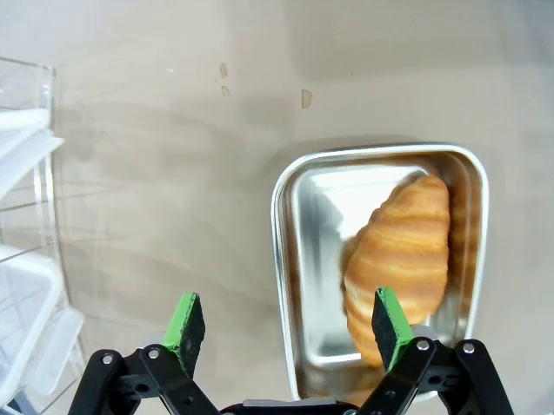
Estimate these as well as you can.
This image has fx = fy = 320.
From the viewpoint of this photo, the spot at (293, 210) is 8.5 inches away.
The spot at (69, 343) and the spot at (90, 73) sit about 7.7 inches from each other.
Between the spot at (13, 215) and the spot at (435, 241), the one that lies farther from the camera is the spot at (13, 215).
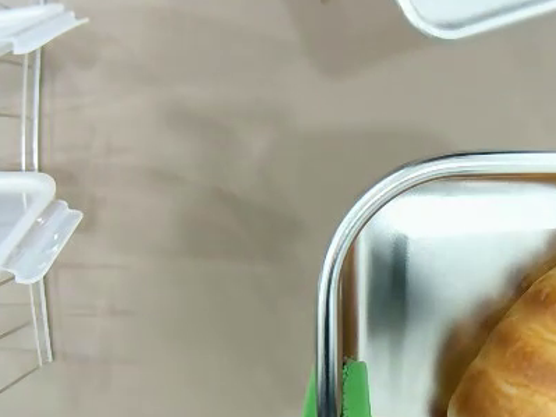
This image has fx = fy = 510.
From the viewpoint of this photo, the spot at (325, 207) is 13.1 inches away.
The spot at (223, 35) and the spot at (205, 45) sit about 0.5 inches from each other.
